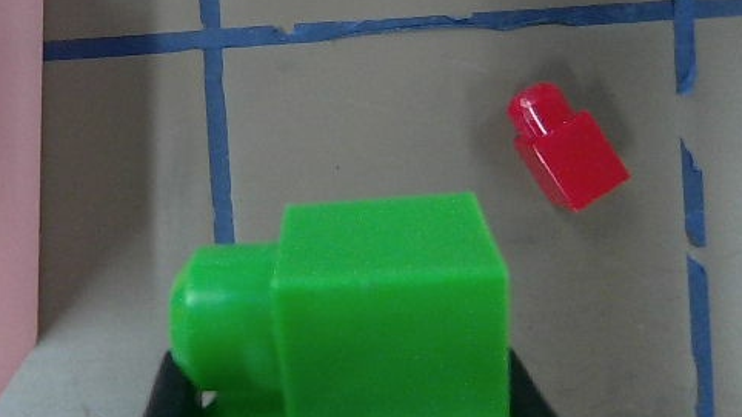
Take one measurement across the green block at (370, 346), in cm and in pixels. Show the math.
Real size ≈ 6.3 cm
Endpoints: (173, 349), (507, 344)
Apparent size = √((507 - 173)² + (349 - 344)²) = 334 px
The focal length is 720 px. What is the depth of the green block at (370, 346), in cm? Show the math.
Depth = focal length × real size / apparent size = 720 × 6.3 / 334 = 13.6 cm
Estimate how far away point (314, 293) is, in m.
0.12
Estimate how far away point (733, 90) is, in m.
0.36
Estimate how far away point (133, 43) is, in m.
0.36
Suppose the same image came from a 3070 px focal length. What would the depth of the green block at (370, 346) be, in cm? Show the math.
Depth = focal length × real size / apparent size = 3070 × 6.3 / 334 = 57.9 cm
